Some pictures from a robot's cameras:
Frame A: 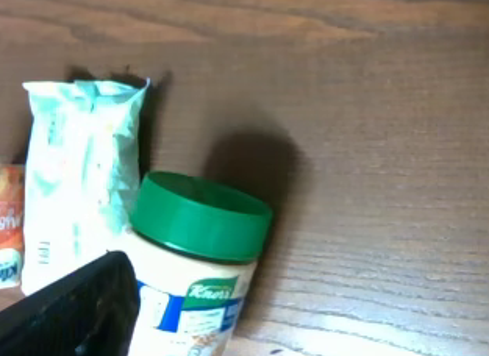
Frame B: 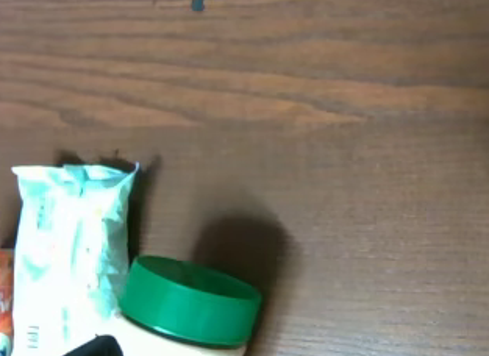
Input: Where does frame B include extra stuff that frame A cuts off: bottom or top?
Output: Top
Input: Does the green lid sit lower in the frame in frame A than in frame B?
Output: No
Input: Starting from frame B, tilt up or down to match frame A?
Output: Down
